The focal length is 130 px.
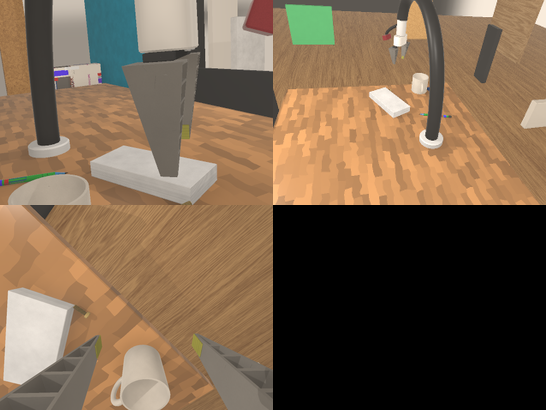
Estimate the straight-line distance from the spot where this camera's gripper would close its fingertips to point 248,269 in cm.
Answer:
106.9

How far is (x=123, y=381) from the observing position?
0.199 metres

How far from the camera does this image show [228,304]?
35.93 inches

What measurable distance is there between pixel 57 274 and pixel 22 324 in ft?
0.332

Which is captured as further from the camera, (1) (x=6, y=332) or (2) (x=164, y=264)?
(2) (x=164, y=264)

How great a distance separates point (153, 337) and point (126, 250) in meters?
0.682

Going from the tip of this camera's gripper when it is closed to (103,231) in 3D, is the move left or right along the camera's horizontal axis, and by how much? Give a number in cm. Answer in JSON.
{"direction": "left", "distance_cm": 20.7}

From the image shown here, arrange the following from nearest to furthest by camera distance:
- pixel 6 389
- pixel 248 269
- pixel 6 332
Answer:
pixel 6 332 < pixel 6 389 < pixel 248 269

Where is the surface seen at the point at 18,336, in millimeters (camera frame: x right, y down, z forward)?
(-201, 49, 215)

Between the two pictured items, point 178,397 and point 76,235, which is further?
point 76,235

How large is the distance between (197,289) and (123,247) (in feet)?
1.864

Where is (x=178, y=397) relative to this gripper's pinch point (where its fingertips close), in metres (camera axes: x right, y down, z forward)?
(0.094, 0.193, 0.198)

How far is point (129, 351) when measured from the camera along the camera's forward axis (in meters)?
0.253

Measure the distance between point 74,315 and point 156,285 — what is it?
0.694 meters

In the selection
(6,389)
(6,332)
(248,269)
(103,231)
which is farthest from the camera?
(248,269)

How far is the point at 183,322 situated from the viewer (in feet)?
3.129

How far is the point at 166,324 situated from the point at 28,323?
0.860m

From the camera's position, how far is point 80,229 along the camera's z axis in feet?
2.441

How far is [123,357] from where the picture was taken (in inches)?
10.53

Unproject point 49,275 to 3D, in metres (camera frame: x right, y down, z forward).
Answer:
(-0.145, -0.053, 0.210)

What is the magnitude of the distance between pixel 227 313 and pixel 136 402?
3.258 feet

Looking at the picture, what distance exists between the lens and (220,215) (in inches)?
28.79

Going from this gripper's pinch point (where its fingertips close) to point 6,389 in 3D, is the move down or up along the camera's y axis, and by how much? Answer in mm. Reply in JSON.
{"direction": "down", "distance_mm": 161}

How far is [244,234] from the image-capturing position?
30.13 inches

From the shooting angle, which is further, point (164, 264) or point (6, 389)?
point (164, 264)

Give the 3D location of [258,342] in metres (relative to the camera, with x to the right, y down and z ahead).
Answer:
(0.988, 0.279, 1.019)

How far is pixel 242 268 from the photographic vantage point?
0.831 meters
